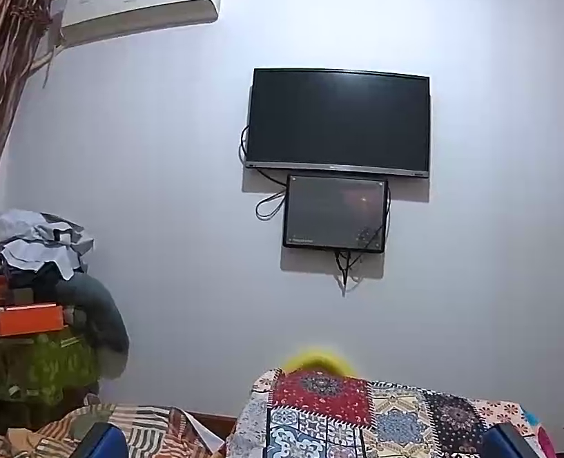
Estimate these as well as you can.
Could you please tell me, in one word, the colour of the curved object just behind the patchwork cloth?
Yellow
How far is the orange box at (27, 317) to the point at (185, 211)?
0.79m
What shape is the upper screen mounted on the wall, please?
The upper screen is rectangular.
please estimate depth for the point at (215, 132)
1.80m
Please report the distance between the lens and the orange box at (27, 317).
1.36m
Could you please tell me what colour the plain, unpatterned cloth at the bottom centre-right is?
That cloth isn't plain; it has a multicoloured patchwork pattern.
